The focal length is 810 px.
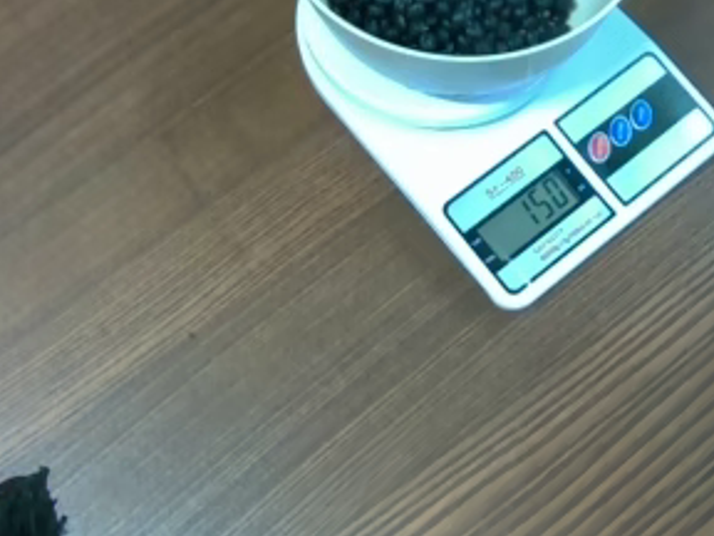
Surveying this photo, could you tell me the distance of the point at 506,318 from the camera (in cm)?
38.9

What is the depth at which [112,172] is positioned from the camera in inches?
17.00

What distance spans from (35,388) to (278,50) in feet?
0.69

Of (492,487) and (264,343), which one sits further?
(264,343)

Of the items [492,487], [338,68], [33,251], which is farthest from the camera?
[33,251]

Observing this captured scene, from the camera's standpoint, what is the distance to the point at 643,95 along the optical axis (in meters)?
0.39

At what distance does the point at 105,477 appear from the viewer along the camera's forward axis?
0.39 m

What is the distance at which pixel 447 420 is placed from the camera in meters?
0.38

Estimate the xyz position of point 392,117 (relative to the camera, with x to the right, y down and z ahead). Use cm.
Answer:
(1.8, -7.3, 39.0)

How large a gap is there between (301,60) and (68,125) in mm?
127

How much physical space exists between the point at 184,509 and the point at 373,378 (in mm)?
103

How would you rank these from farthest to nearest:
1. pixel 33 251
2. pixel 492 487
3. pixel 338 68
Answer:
pixel 33 251 > pixel 338 68 > pixel 492 487

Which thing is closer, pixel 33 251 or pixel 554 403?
pixel 554 403

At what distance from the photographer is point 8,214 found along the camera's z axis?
1.414 ft

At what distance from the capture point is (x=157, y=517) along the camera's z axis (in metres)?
0.38

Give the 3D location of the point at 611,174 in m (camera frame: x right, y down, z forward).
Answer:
(0.125, -0.046, 0.384)

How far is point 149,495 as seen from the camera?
383mm

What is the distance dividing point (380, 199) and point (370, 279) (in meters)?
0.04

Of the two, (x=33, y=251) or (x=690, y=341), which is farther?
(x=33, y=251)

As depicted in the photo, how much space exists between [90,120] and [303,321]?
0.529 ft

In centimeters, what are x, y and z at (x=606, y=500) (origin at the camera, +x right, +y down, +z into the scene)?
(11.4, 10.6, 36.1)

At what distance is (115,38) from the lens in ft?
1.50

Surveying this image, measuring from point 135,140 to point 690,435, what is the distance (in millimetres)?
317
